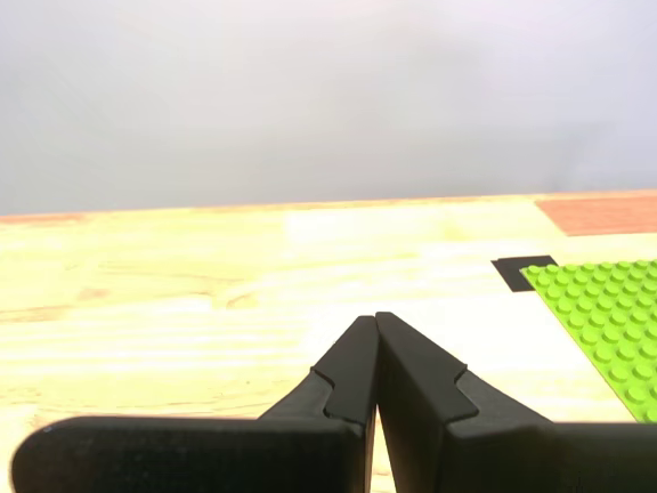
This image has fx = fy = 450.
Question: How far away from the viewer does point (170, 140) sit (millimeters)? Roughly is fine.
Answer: Around 955 millimetres.

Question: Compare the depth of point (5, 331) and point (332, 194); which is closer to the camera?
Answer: Point (5, 331).

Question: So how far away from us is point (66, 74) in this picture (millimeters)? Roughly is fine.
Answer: Around 870 millimetres.

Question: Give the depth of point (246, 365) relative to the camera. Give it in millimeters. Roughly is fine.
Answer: Around 284 millimetres.

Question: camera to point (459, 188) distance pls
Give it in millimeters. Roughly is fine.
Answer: Around 1081 millimetres.

